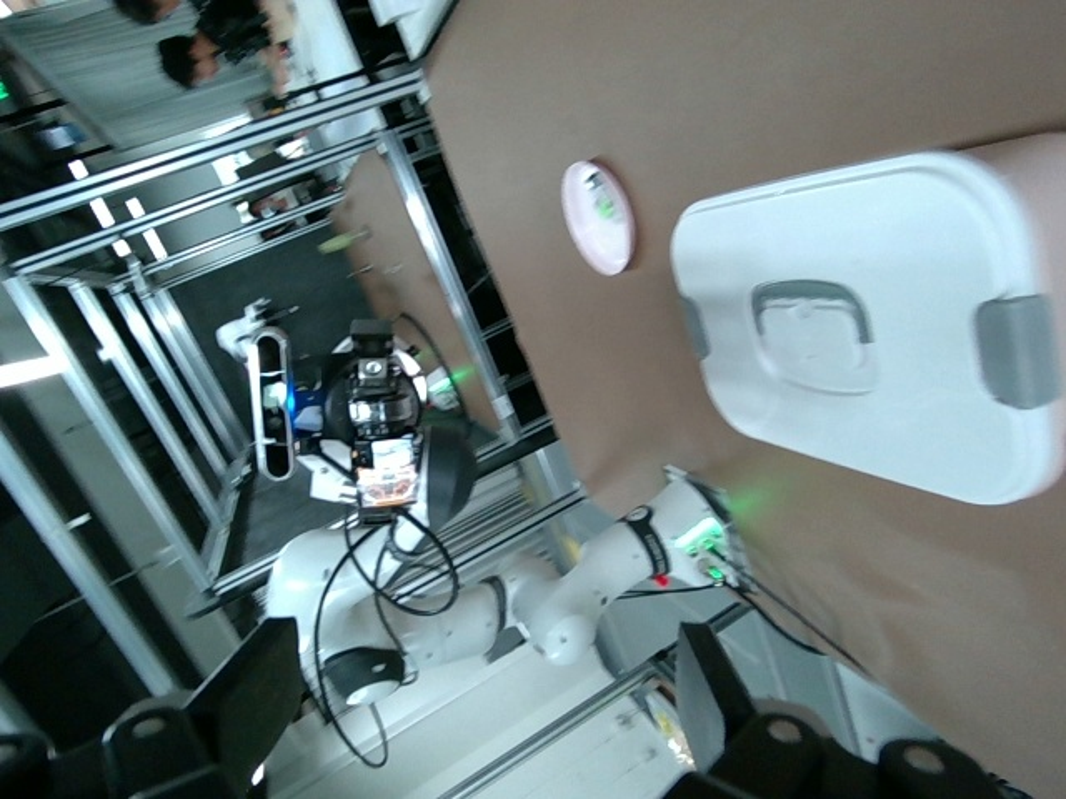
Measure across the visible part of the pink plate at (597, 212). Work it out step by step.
Physical size ≈ 18.0 cm
Edges: (580, 162), (617, 273)
Size in the image = √((617 - 580)² + (273 - 162)²) = 117 px
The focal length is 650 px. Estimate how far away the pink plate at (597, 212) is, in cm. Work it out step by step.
Depth = focal length × physical size / size in the image = 650 × 18.0 / 117 = 100.0 cm
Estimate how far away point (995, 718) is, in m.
0.733
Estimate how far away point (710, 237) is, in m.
0.565
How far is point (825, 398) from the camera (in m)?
0.523
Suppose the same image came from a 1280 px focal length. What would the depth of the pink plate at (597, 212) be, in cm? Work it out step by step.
Depth = focal length × physical size / size in the image = 1280 × 18.0 / 117 = 196.9 cm
